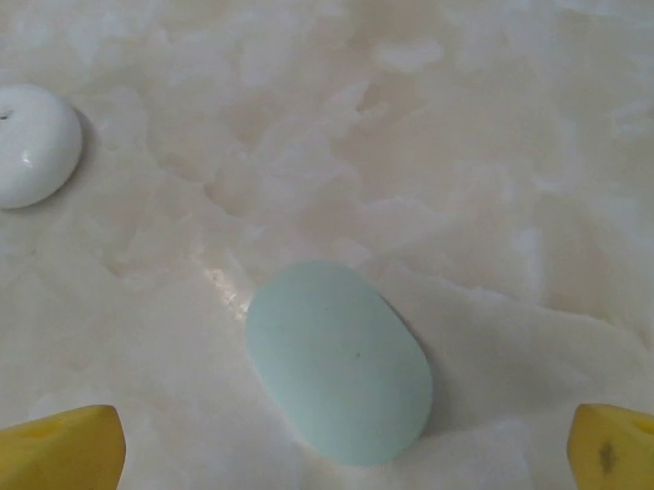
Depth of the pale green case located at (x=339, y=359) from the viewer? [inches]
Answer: about 6.0 inches
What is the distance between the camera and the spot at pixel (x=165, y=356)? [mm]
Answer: about 162 millimetres
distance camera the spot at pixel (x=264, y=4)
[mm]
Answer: about 204 millimetres
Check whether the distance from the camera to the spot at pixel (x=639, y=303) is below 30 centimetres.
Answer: yep
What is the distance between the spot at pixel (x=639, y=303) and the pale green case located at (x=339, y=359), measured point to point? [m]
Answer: about 0.094 metres
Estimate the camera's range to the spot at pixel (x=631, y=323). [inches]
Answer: about 5.5 inches
